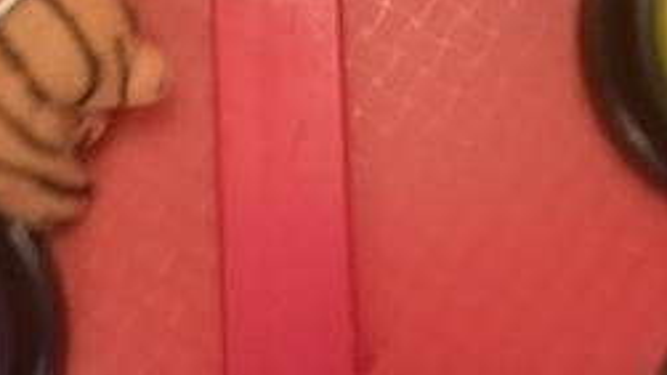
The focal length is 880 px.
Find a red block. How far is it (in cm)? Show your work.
Position in the image: (283, 192)
Edges: (219, 202), (349, 196)
Size in pixels = √((349 − 219)² + (202 − 196)²) = 130 px
True size ≈ 2.9 cm
Distance = focal length × true size ÷ size in pixels = 880 × 2.9 ÷ 130 = 19.6 cm
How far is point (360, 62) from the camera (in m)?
0.214
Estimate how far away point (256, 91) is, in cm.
19.8
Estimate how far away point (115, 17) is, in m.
0.196
